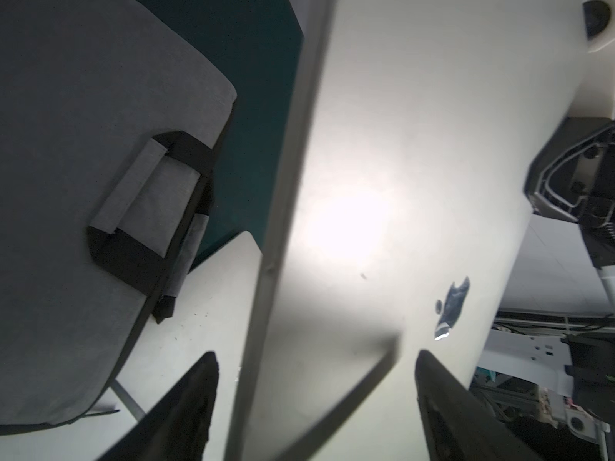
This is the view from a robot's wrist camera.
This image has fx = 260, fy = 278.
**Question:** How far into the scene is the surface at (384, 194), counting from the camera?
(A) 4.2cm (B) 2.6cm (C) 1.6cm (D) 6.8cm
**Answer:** D

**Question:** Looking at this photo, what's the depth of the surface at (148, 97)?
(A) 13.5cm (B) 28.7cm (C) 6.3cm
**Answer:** B

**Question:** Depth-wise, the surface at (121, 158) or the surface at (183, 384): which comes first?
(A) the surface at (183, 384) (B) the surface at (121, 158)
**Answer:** A

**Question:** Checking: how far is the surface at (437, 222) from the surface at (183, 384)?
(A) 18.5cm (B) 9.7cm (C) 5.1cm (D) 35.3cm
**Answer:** B

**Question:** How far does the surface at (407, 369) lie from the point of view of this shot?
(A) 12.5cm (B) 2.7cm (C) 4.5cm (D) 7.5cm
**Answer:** A

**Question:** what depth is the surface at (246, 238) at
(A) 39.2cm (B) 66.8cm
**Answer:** A

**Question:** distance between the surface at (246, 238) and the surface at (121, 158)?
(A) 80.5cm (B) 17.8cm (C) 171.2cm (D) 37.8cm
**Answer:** B

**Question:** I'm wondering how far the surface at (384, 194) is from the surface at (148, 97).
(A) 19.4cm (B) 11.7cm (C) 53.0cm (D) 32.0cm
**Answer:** D

